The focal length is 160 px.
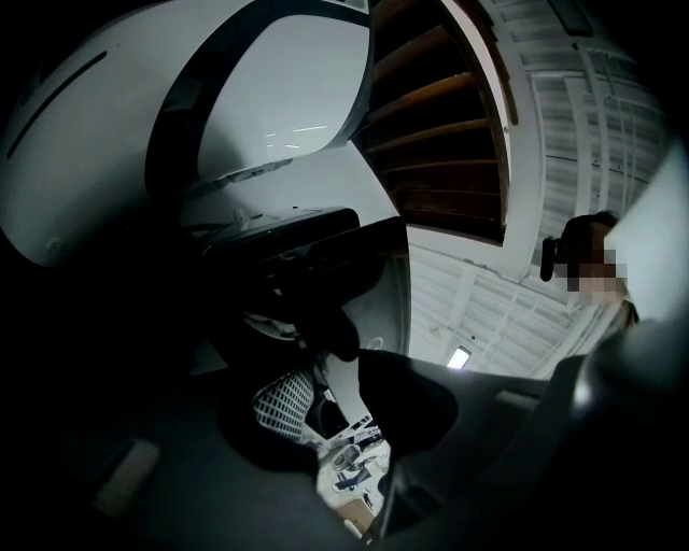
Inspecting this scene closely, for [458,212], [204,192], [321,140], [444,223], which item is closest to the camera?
[321,140]

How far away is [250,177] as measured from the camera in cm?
92.9

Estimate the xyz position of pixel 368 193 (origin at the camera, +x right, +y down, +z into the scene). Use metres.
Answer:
(0.322, -0.916, 1.707)

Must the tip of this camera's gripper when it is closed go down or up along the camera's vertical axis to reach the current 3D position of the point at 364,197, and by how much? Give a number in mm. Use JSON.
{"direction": "up", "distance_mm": 915}

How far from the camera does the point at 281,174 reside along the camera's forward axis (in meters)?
1.220

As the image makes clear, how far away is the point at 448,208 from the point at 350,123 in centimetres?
149.4

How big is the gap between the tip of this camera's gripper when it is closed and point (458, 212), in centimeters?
170.6

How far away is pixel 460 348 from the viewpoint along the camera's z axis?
163.1 centimetres

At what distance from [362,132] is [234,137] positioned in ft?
5.404

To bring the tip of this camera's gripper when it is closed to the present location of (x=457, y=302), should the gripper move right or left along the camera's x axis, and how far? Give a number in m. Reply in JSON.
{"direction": "right", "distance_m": 1.396}

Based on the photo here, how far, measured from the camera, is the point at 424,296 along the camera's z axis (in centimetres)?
234.8

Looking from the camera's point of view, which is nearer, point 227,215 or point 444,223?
point 227,215

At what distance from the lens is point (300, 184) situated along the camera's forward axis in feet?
4.411

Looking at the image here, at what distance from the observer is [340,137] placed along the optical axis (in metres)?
0.327

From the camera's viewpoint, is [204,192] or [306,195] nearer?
[204,192]

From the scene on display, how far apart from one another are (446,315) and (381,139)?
2.322m

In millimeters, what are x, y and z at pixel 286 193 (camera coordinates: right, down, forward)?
(-471, -721, 1319)

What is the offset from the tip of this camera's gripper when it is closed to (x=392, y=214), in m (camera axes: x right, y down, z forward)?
(0.679, -0.840, 1.906)

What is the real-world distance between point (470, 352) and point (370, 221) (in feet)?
6.662

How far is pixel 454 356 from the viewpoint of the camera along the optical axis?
5.609 ft

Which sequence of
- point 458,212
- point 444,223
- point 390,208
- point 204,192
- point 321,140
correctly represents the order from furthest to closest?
point 390,208 > point 444,223 > point 458,212 > point 204,192 > point 321,140

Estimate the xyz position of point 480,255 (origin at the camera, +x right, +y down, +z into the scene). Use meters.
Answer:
(1.287, -0.172, 1.216)

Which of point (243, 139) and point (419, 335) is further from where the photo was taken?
point (419, 335)

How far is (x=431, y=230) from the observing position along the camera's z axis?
63.48 inches

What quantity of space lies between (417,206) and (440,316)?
1633mm

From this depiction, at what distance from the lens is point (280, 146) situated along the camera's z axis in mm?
264

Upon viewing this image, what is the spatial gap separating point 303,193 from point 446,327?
2415 millimetres
